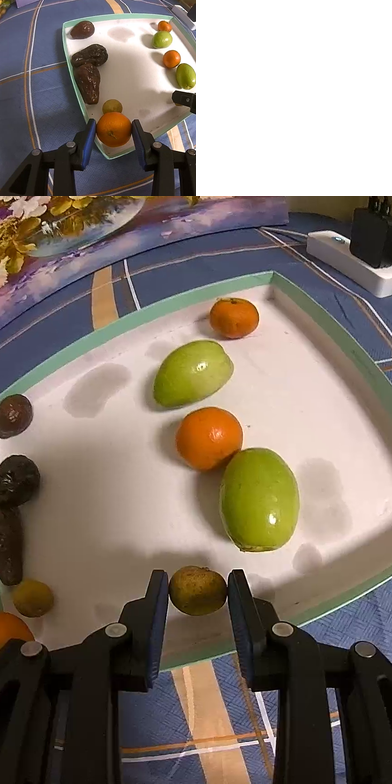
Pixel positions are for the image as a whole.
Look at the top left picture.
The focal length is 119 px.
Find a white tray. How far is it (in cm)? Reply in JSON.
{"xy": [136, 74], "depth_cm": 19.4}
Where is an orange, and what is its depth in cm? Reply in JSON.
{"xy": [114, 129], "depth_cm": 11.0}
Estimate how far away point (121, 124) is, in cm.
11.3
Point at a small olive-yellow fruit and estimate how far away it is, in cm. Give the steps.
Pixel: (112, 106)
Edges: (102, 107), (122, 105)
Size in the image = sqrt((122 - 102)^2 + (107 - 105)^2) = 20 px
True size: about 2.6 cm
Distance = focal length * true size / size in the image = 119 * 2.6 / 20 = 15.5 cm
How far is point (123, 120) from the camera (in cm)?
11.6
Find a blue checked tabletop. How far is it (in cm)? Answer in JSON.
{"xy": [14, 80], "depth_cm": 15.5}
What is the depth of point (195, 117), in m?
0.19
